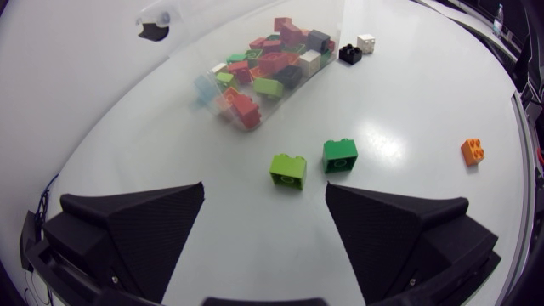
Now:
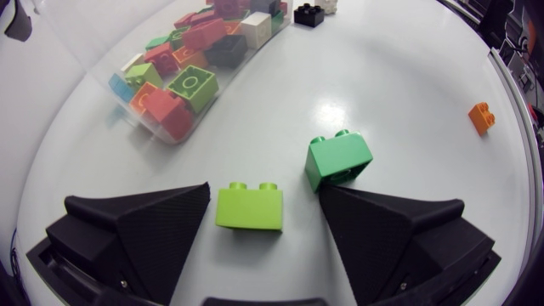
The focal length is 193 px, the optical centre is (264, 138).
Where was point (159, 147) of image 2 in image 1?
[234, 131]
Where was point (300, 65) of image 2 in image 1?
[336, 94]
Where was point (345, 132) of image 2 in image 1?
[346, 139]
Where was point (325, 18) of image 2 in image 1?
[363, 57]
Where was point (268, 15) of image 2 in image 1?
[318, 54]
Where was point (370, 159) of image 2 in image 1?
[356, 155]
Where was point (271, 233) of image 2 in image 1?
[295, 190]
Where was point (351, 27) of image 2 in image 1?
[382, 66]
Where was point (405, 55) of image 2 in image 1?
[420, 94]
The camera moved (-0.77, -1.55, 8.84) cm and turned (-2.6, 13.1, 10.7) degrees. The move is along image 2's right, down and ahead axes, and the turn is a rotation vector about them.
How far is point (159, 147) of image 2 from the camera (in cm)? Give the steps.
Match in image 1: (234, 131)
Lens distortion: too large to triangulate
Depth ~ 14.6 cm
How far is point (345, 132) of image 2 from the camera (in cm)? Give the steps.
Match in image 1: (346, 139)
Lens distortion: too large to triangulate
Depth ~ 10.2 cm
